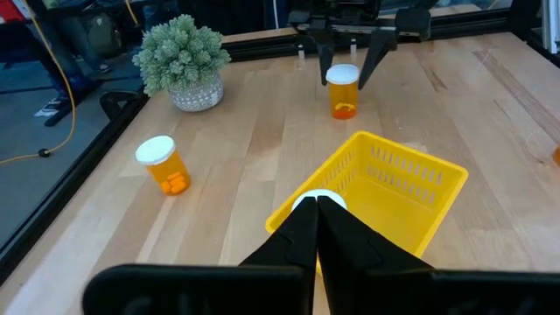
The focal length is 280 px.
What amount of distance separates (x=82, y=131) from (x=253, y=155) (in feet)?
7.44

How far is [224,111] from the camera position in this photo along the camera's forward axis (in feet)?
1.58

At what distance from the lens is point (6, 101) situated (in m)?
2.75

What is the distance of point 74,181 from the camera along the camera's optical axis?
15.32 inches

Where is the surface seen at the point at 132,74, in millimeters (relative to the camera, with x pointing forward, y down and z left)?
(2673, -814, 1425)

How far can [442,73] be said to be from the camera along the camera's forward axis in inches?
18.36

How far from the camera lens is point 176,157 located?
33.6cm

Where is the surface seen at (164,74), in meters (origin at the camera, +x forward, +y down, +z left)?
(0.419, -0.127, 0.175)

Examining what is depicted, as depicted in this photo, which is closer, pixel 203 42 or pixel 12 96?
pixel 203 42

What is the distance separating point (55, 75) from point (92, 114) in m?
0.42

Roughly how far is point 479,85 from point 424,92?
0.267ft

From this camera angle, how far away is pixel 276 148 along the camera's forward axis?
0.39 metres

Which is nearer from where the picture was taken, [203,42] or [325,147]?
[325,147]

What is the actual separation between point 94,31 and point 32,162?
1614 mm

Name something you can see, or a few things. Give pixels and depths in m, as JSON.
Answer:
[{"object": "bottle", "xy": [342, 92], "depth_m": 0.388}]

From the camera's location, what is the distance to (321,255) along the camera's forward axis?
9.0 cm

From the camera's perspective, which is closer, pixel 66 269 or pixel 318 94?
pixel 66 269

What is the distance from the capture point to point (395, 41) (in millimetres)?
368
